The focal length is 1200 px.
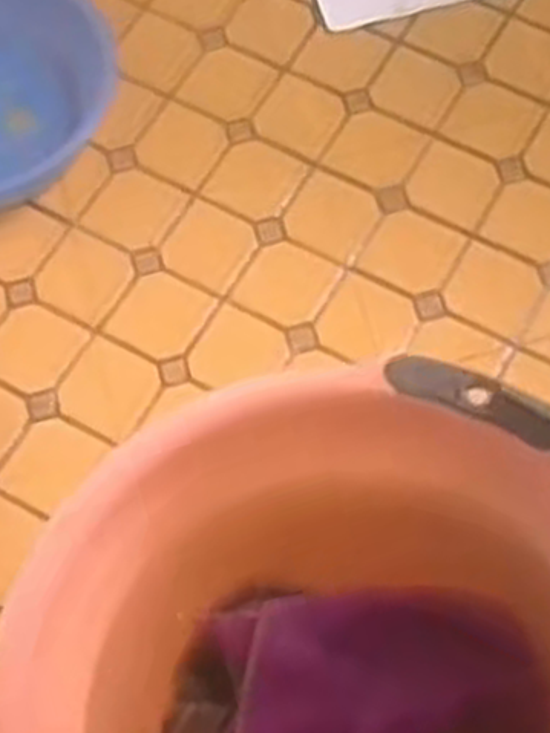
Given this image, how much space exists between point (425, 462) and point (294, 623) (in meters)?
0.098

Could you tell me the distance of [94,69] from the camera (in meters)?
1.513

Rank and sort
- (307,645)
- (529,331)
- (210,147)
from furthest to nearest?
(210,147) > (529,331) > (307,645)

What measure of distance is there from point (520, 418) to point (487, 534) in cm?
6.1

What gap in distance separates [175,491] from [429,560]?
4.98 inches

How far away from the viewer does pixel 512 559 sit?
56.3 centimetres

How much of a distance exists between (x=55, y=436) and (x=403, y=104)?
0.609 m

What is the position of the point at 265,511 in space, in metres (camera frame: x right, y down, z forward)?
(-0.004, 0.070, 0.573)

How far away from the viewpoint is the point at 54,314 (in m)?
1.432

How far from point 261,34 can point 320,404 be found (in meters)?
1.133

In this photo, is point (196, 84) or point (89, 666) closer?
point (89, 666)

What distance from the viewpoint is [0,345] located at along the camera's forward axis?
142.0cm

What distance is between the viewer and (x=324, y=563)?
1.899ft

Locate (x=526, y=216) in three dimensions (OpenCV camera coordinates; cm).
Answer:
(30.4, -18.1, 144.6)

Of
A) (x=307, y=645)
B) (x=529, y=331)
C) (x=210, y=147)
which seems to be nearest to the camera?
(x=307, y=645)

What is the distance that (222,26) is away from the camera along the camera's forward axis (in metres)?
1.604

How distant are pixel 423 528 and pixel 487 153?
99.6cm

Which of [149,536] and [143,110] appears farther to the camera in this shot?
[143,110]

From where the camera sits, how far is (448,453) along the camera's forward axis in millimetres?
565

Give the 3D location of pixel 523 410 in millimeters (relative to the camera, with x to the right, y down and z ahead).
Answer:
(114, 20, 545)

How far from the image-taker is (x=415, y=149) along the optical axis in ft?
4.922

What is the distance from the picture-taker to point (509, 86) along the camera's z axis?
1.534 meters

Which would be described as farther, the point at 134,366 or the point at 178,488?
the point at 134,366
